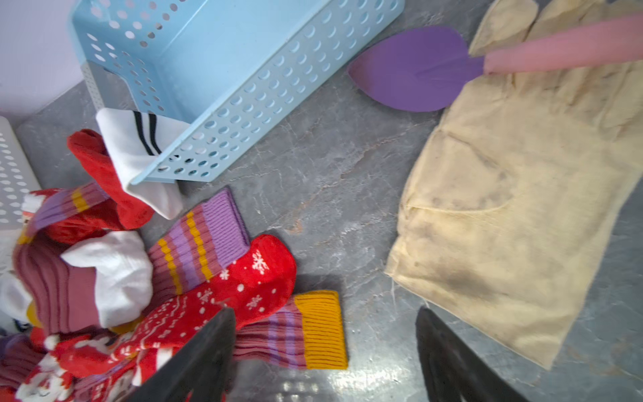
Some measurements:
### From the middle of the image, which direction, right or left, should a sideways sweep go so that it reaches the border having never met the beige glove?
Left

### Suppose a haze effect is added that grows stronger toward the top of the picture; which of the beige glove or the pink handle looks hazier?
The pink handle

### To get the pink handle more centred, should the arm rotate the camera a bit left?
No

